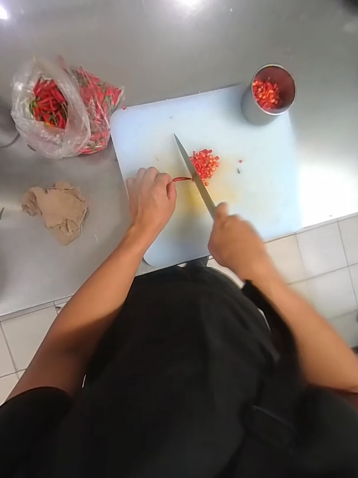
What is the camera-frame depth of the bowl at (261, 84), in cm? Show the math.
Edges: (267, 64), (267, 124)
Physical span across the line of sight ≈ 12.4 cm
Span in the image = 124 − 64 = 60 px
Focal length ≈ 230 px
Depth = focal length × physical span / span in the image = 230 × 12.4 / 60 = 47.5 cm
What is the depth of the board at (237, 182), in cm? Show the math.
Edges: (123, 179), (294, 136)
Physical span across the line of sight ≈ 39.2 cm
Span in the image = √((294 − 123)² + (179 − 136)²) = 176 px
Depth = focal length × physical span / span in the image = 230 × 39.2 / 176 = 51.2 cm
